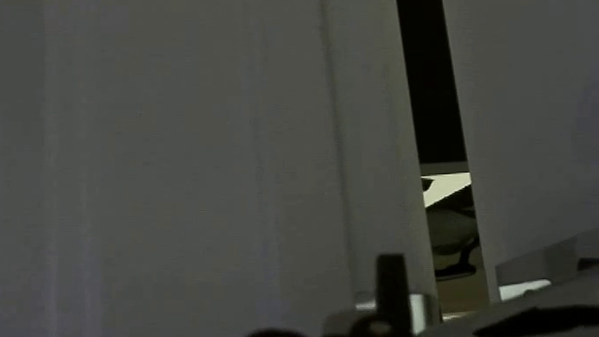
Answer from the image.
Can you tell how far the surface at (374, 89) is from the camera?
a) 28.4 cm
b) 14.7 cm
Answer: a
How far away does the surface at (250, 50) sit from the point where this was shot?
a) 5.5 cm
b) 57.0 cm
c) 26.1 cm
d) 11.9 cm
Answer: c
How far does the camera sit from the surface at (37, 78)?
a) 24.1 cm
b) 34.6 cm
Answer: a
